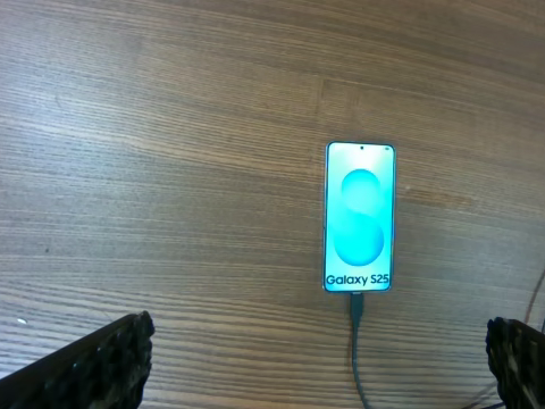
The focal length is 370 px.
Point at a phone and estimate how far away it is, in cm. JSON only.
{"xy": [360, 163], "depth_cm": 35.6}
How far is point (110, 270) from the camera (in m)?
0.32
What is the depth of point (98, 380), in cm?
7.7
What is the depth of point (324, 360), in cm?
36.2
